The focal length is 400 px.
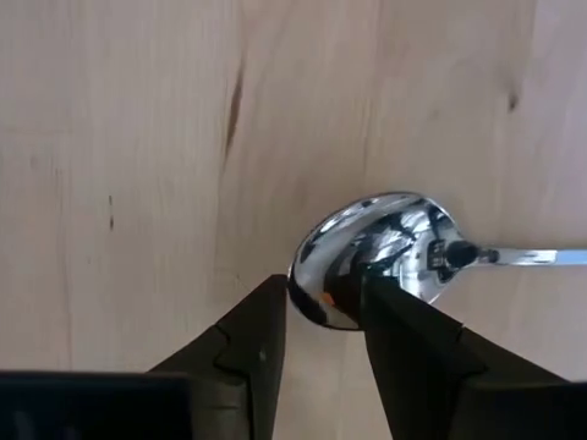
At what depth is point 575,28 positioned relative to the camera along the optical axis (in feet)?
0.426

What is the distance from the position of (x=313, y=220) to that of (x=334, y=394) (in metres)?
0.062

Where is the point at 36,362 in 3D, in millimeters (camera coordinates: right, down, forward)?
(-87, 48, 128)

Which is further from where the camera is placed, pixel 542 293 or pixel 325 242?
pixel 542 293

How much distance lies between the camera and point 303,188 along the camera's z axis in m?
0.129

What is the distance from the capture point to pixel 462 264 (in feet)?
0.426

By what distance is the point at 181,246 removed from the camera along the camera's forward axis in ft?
0.418

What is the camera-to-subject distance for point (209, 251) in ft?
0.421

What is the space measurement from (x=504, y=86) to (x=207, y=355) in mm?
124

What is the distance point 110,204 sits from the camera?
124 mm

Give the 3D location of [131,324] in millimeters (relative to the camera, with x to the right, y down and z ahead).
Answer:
(-55, 35, 129)

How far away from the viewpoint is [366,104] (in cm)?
12.7

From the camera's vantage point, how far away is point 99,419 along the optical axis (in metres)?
0.036

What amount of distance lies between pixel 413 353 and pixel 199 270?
0.079 metres

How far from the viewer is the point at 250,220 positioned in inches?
5.05

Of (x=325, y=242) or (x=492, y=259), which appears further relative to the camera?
(x=492, y=259)

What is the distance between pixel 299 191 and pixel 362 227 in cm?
2.6

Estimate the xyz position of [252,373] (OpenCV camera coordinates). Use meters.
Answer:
(-0.007, 0.024, 0.062)

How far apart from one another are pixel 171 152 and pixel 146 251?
0.109ft

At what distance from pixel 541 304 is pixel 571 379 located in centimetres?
3.2
